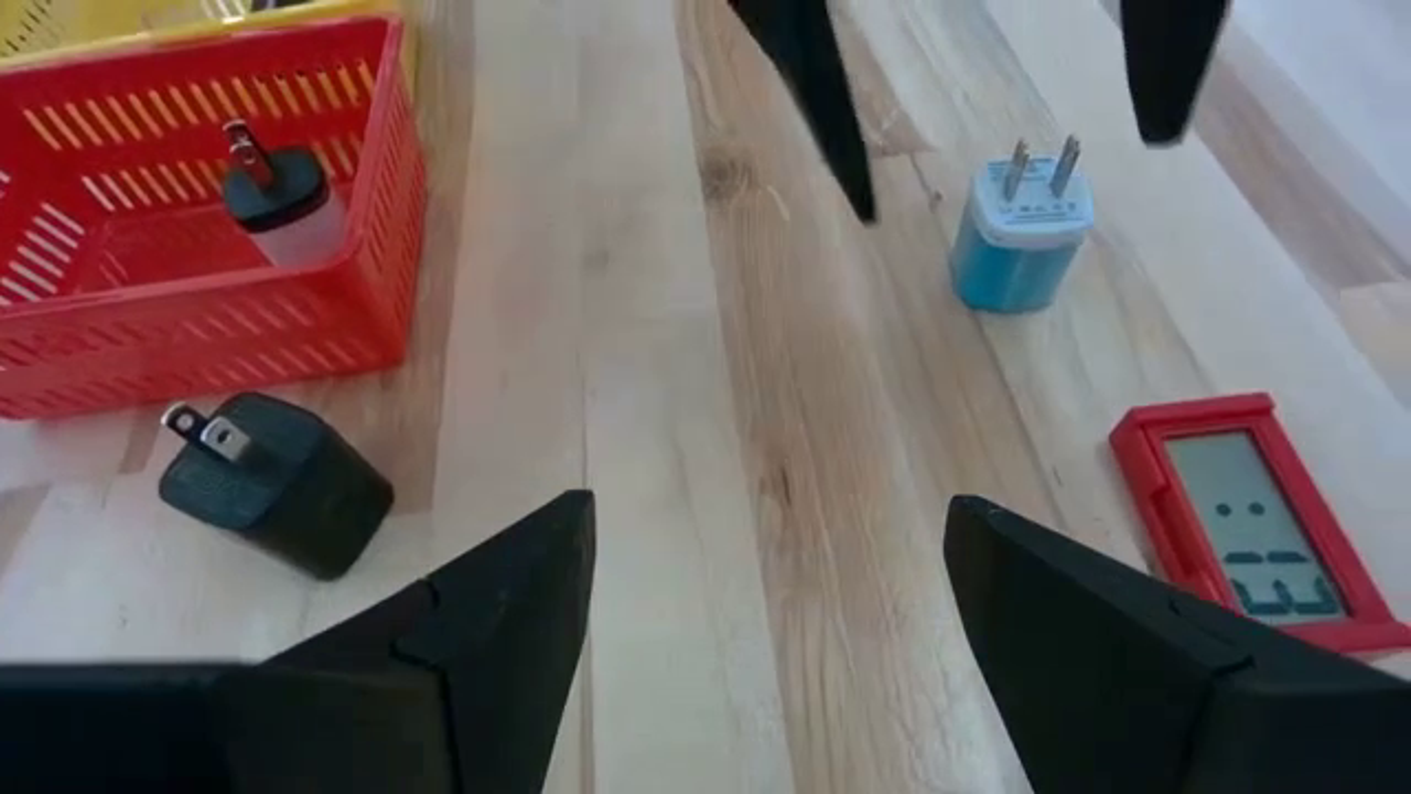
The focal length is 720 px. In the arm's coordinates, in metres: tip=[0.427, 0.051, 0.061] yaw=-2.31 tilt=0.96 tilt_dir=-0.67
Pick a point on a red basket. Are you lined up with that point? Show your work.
Red basket: pixel (133, 331)
Spot straight below the gripper: (783, 653)
Gap right in the picture ≈ -0.173 m
Gap up in the picture ≈ 0.079 m
Picture right, in the arm's axes = (cos(yaw), sin(yaw)) = (cos(-2.31), sin(-2.31)) = (-0.674, -0.739)
Picture up, in the arm's axes = (-sin(yaw), cos(yaw)) = (0.739, -0.674)
Move = gap right * picture right + gap up * picture up = -0.173 * (-0.674, -0.739) + 0.079 * (0.739, -0.674) = (0.175, 0.075) m
Goal = tip + move = (0.427, 0.051) + (0.175, 0.075) = (0.602, 0.126) m
Distance to move = sqrt(0.175^2 + 0.075^2) = 0.190 m
Lined up (within 0.02 m)? 0.190 >= 0.02, so no
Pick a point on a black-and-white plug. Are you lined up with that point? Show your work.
Black-and-white plug: pixel (270, 197)
Spot straight below the gripper: (783, 653)
Gap right in the picture ≈ -0.151 m
Gap up in the picture ≈ 0.128 m
Picture right, in the arm's axes = (cos(yaw), sin(yaw)) = (cos(-2.31), sin(-2.31)) = (-0.674, -0.739)
Picture up, in the arm's axes = (-sin(yaw), cos(yaw)) = (0.739, -0.674)
Move = gap right * picture right + gap up * picture up = -0.151 * (-0.674, -0.739) + 0.128 * (0.739, -0.674) = (0.196, 0.025) m
Goal = tip + move = (0.427, 0.051) + (0.196, 0.025) = (0.623, 0.076) m
Distance to move = sqrt(0.196^2 + 0.025^2) = 0.198 m
Lined up (within 0.02 m)? 0.198 >= 0.02, so no
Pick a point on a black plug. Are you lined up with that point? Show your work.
Black plug: pixel (278, 477)
Spot straight below the gripper: (783, 653)
Gap right in the picture ≈ -0.113 m
Gap up in the picture ≈ 0.031 m
Picture right, in the arm's axes = (cos(yaw), sin(yaw)) = (cos(-2.31), sin(-2.31)) = (-0.674, -0.739)
Picture up, in the arm's axes = (-sin(yaw), cos(yaw)) = (0.739, -0.674)
Move = gap right * picture right + gap up * picture up = -0.113 * (-0.674, -0.739) + 0.031 * (0.739, -0.674) = (0.099, 0.063) m
Goal = tip + move = (0.427, 0.051) + (0.099, 0.063) = (0.526, 0.114) m
Distance to move = sqrt(0.099^2 + 0.063^2) = 0.117 m
Lined up (within 0.02 m)? 0.117 >= 0.02, so no
